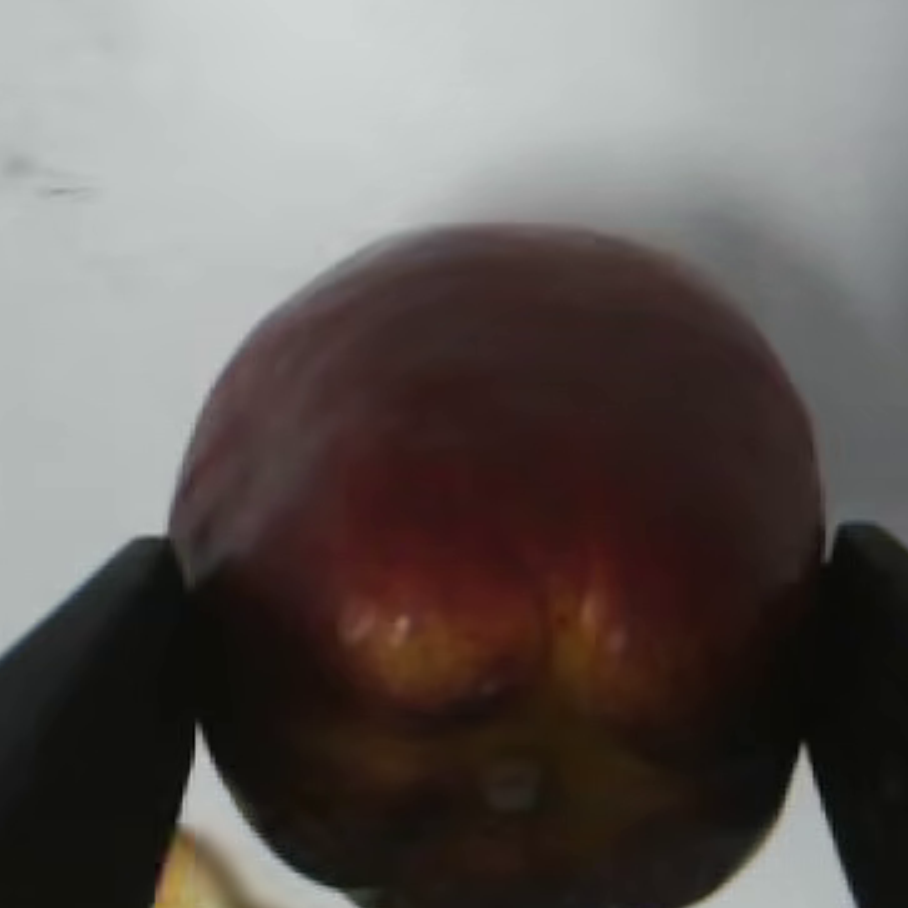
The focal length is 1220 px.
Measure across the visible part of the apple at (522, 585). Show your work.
True span ≈ 5.7 cm
Edge pixels: (203, 639), (820, 536)
Span in pixels = sqrt((820 - 203)^2 + (639 - 536)^2) = 626 px
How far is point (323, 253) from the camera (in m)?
0.192
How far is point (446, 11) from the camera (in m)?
0.178
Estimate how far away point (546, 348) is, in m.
0.109
